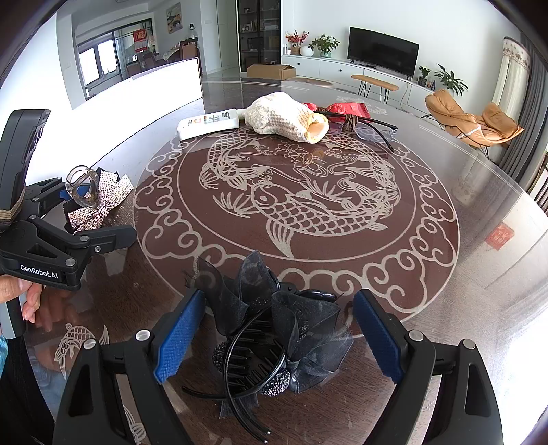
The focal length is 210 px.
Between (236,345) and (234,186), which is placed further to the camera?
(234,186)

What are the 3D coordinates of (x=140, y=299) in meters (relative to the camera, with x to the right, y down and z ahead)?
(-0.094, 0.044, 0.118)

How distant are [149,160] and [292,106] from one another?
0.628ft

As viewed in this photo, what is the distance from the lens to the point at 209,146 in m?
0.23

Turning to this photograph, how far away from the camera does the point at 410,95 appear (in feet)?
6.37

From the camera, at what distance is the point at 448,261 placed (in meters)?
0.13

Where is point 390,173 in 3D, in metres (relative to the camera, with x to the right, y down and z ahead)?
(0.124, -0.068, 0.200)

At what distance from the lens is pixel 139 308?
114 mm

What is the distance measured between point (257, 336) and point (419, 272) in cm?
12.4

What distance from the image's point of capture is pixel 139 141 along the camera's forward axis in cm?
26.8

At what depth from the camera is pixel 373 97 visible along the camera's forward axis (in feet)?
7.04

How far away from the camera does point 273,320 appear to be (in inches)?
3.50

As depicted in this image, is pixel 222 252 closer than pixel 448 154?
Yes

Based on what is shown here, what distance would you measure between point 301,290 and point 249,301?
0.125 feet

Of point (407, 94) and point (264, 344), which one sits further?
point (407, 94)

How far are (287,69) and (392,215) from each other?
3.35m

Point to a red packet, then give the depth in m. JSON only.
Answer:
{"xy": [349, 108], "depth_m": 0.249}

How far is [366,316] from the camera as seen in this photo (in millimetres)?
93
